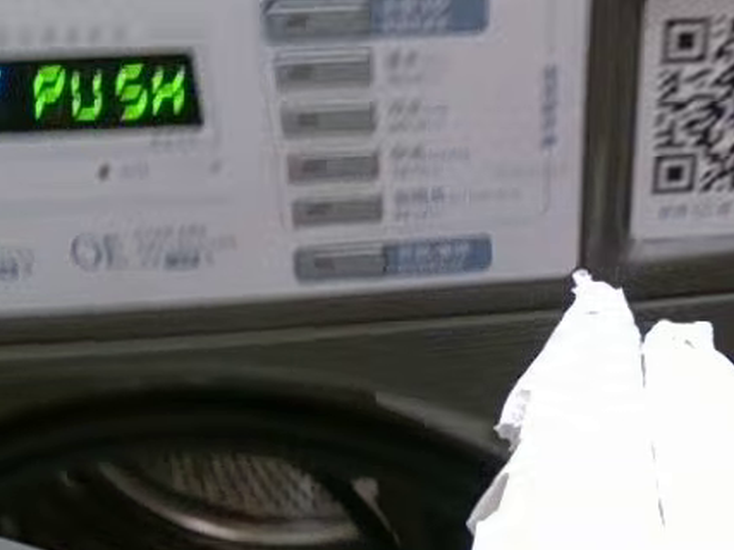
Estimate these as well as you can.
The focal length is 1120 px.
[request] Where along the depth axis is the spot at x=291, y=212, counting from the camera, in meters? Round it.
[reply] 0.35 meters from the camera.
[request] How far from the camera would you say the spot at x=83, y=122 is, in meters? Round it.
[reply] Somewhere near 0.33 meters.
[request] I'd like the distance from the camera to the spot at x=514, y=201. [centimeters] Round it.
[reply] Somewhere near 35 centimeters.
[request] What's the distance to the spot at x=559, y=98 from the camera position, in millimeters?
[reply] The spot at x=559, y=98 sits about 333 millimeters away.
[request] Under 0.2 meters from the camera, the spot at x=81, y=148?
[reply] no
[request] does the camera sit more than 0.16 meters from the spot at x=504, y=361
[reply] yes
